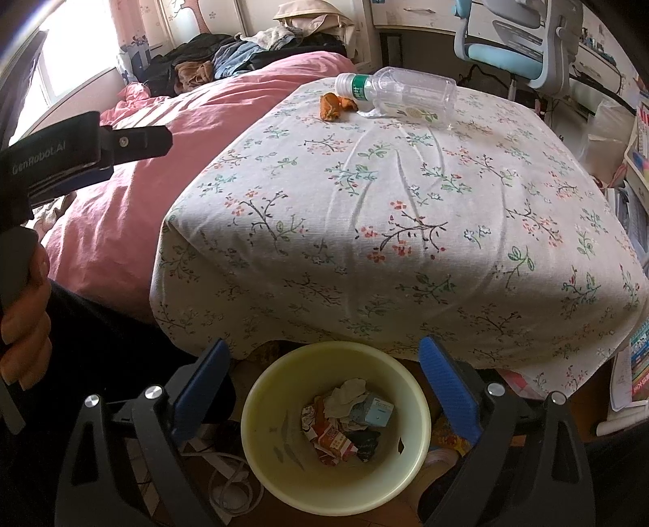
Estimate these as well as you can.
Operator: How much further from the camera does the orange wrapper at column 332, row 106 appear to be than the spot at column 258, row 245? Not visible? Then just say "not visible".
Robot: ~102mm
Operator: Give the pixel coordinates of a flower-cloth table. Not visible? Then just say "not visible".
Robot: column 406, row 211
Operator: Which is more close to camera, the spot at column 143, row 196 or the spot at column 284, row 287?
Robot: the spot at column 284, row 287
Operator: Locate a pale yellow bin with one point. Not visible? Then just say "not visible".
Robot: column 280, row 446
